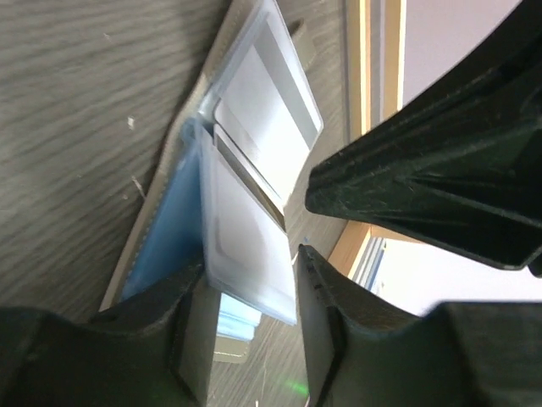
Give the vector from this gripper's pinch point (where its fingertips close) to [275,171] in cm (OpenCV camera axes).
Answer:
(0.8, -3.6, 4.8)

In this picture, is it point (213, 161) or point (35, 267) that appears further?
point (213, 161)

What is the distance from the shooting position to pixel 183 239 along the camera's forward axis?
0.138 metres

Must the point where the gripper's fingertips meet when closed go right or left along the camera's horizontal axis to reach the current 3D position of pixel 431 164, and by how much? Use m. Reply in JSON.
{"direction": "right", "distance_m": 0.055}

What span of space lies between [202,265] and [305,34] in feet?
0.561

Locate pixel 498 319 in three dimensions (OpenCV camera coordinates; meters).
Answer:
(0.021, 0.011, 0.034)

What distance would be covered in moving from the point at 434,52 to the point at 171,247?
1.318ft

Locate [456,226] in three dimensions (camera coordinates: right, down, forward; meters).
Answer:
(0.068, 0.009, 0.134)

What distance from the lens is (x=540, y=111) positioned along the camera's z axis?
0.299ft

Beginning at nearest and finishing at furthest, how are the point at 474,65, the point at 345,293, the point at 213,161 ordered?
the point at 345,293
the point at 474,65
the point at 213,161

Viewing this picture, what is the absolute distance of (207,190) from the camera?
0.128 m

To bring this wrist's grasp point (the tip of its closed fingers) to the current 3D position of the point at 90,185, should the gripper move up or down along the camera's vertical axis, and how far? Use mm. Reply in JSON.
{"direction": "up", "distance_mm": 24}

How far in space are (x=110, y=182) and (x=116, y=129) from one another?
1.7 centimetres

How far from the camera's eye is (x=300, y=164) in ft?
0.733

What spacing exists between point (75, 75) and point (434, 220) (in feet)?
0.414

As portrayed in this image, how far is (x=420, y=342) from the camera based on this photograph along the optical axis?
0.041 m

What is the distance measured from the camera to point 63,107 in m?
0.096

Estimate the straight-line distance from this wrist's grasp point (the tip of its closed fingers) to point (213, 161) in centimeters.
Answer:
4.0

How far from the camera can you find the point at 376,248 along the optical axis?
21.06 inches

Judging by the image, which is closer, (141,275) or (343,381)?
(343,381)

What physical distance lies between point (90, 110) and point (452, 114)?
0.106 m

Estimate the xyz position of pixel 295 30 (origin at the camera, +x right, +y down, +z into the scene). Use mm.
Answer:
(15, -102, 216)

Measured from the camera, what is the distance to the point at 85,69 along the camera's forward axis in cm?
10.1

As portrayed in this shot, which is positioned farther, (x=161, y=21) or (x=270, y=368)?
(x=270, y=368)

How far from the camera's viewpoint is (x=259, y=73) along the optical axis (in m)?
0.162

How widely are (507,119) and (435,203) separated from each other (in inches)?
1.53

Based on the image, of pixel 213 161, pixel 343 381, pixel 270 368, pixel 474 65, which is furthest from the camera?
pixel 270 368
